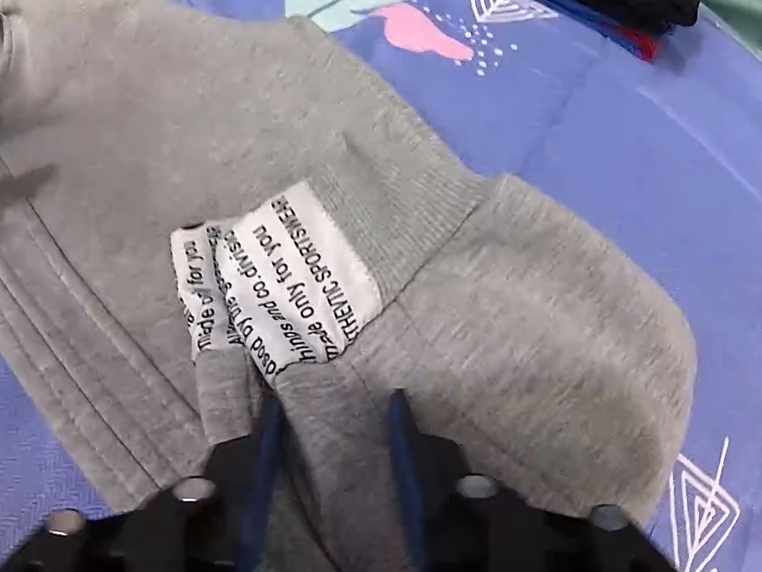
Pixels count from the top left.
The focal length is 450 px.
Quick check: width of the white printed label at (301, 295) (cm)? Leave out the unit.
6.3

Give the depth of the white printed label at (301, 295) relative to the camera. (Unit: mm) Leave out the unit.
149

